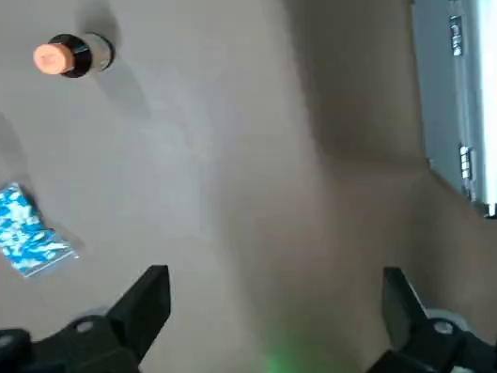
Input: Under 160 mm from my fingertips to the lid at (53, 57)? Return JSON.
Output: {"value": false}
